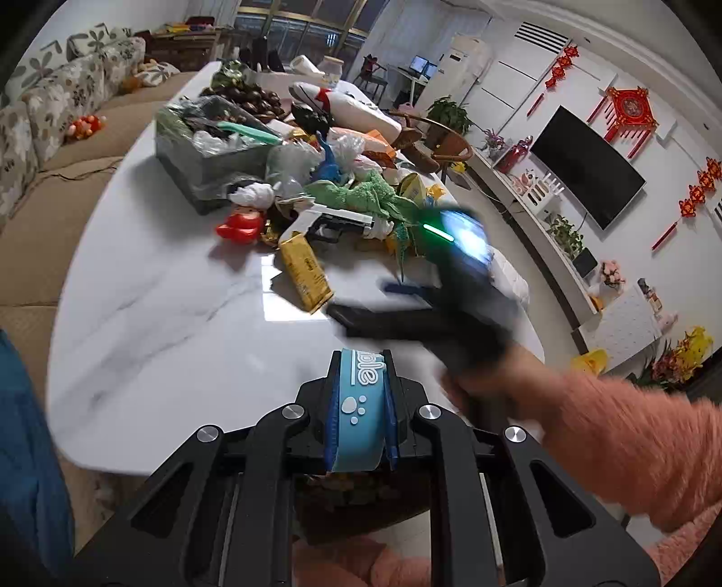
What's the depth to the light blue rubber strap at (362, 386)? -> The camera is 9.6cm from the light blue rubber strap at (362, 386).
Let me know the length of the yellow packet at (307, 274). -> I make the yellow packet at (307, 274) about 8.9cm.
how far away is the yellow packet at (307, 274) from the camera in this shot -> Around 32.1cm.
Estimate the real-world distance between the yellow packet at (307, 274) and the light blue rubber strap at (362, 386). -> 24.0cm
